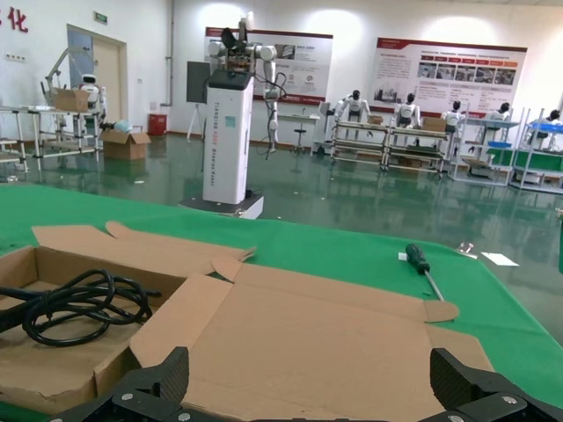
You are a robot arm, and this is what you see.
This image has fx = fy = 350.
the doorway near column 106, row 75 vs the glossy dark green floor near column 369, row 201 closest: the glossy dark green floor
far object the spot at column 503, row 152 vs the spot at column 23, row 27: the spot at column 503, row 152
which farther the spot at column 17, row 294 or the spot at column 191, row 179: the spot at column 191, row 179
